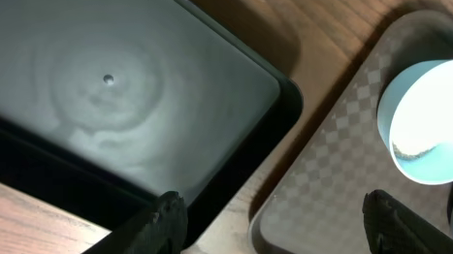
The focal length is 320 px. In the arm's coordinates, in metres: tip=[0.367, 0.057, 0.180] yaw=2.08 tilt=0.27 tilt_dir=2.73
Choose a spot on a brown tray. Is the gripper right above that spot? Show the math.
Brown tray: at (307, 230)
Where the gripper would land: (223, 73)
Offset right in the picture ≈ 0.084 m
Offset up in the picture ≈ -0.178 m
Picture right, in the arm's axes = (cos(yaw), sin(yaw)) = (cos(2.08), sin(2.08)) = (-0.487, 0.873)
Picture up, in the arm's axes = (-sin(yaw), cos(yaw)) = (-0.873, -0.487)
Move = offset right · picture right + offset up · picture up = 0.084 · (-0.487, 0.873) + (-0.178) · (-0.873, -0.487) = (0.114, 0.160) m
New position = tip + move = (0.367, 0.057) + (0.114, 0.160) = (0.481, 0.217) m
Length of the move = √(0.114² + 0.160²) = 0.196 m
Lined up (within 0.02 m)? 0.196 ≥ 0.02, so no
